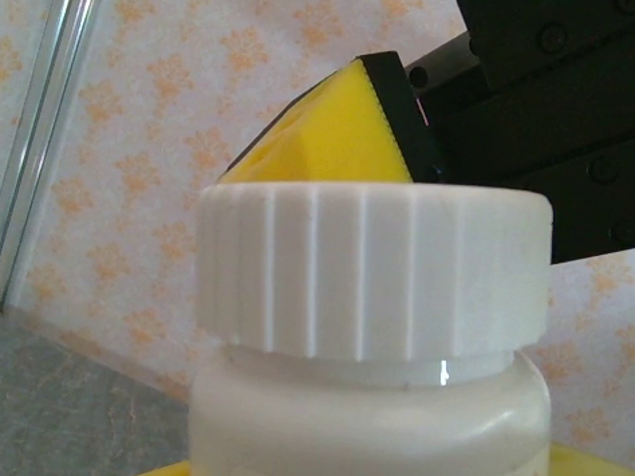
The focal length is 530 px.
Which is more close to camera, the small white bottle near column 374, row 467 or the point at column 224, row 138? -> The small white bottle near column 374, row 467
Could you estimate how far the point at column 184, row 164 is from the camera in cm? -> 65.5 centimeters
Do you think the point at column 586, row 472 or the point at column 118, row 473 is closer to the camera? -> The point at column 586, row 472
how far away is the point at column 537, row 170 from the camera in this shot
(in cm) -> 12.6 centimeters
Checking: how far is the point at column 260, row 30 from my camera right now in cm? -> 61.8 centimeters
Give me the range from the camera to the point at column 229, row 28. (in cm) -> 62.3 centimeters
